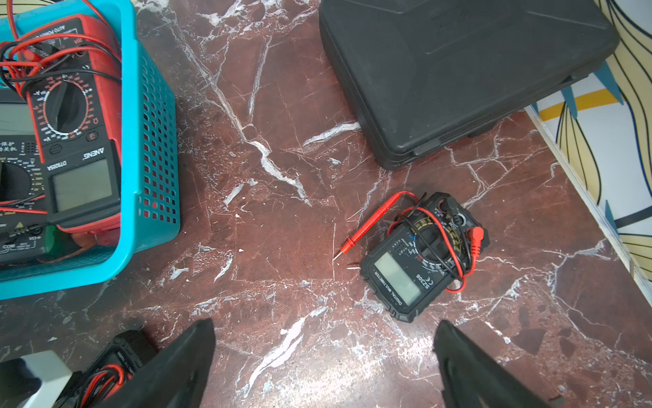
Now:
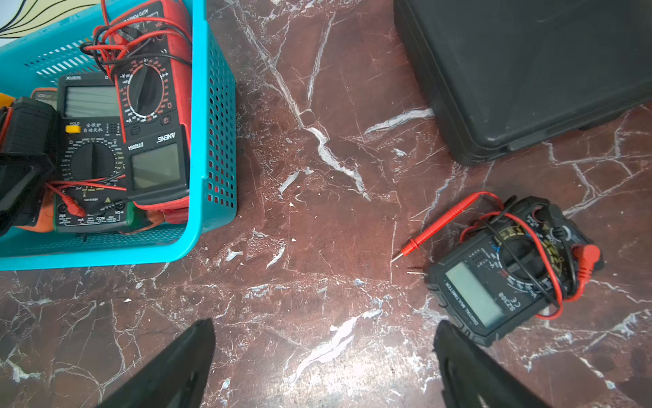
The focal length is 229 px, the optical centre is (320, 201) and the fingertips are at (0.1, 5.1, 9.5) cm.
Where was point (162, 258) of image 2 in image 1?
[91, 279]
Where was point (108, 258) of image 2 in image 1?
[24, 287]
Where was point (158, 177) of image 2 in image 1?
[85, 196]
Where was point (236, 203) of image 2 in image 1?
[179, 218]
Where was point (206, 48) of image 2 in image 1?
[137, 65]
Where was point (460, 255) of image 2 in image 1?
[385, 246]
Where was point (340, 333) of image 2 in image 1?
[290, 335]
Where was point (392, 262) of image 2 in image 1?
[333, 261]
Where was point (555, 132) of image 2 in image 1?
[448, 140]
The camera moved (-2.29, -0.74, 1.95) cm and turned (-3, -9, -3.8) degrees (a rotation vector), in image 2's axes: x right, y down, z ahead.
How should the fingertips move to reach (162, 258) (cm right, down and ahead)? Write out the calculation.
Match in image 1: (91, 279)
Lens distortion: small
Corrected for the turn = (91, 279) rotated by (3, 9, 3.8) degrees = (153, 245)
Parallax in y = 245 − 258 = -13 px
Pixels from centre = 245 − 201 = 44 px
Depth = (focal length × move down − pixels from centre × move ahead) / parallax = (229 × (-0.74) − 44 × 1.95) / (-13) = (-169.46 − 85.8) / (-13) = -255.26 / (-13) = 19.6 cm
Right of the camera ≈ -13.5 cm
Down from the camera ≈ 4.6 cm
From the fingertips = (right, down, depth) − fingertips = (-13.5, 4.6, 19.6) − (0.1, 5.1, 9.5) = (-13.6, -0.5, 10.1) cm
If I closed now, would that point be between the fingertips? no
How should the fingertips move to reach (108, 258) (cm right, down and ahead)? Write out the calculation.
Match in image 1: (24, 287)
Lens distortion: small, but non-square pixels can throw off triangulation
Depth ≈ 20.5 cm
Right of the camera ≈ -19.0 cm
Down from the camera ≈ 4.8 cm
From the fingertips = (right, down, depth) − fingertips = (-19.0, 4.8, 20.5) − (0.1, 5.1, 9.5) = (-19.1, -0.3, 11.0) cm
If I closed now, would that point be between the fingertips? no
